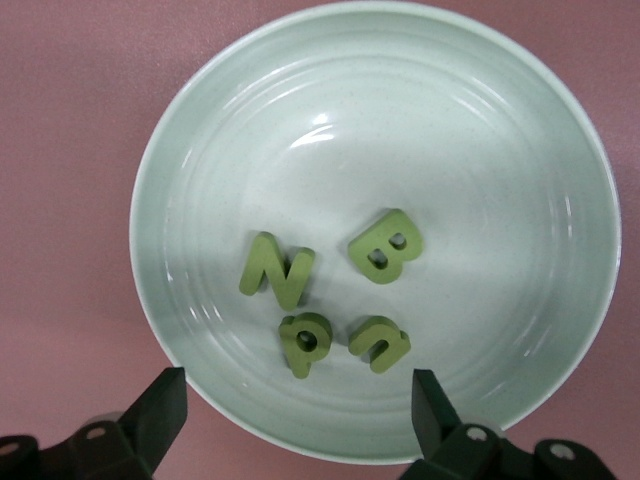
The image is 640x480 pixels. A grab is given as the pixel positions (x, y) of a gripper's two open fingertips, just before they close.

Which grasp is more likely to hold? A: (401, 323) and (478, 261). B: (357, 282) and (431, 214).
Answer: B

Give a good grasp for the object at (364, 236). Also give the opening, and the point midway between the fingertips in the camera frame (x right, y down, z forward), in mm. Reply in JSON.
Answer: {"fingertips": [[343, 280], [436, 209]], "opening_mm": 54, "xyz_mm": [30, 1, 178]}

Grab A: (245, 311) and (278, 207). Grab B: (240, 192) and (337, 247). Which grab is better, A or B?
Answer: A

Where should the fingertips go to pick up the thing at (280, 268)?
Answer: [[228, 249], [329, 288]]

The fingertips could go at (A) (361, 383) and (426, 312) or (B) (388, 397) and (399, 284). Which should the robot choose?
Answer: A

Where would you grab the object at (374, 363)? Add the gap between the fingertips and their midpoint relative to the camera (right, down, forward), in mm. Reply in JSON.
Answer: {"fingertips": [[345, 372], [416, 307]], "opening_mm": 51, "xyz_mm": [28, 48, 192]}

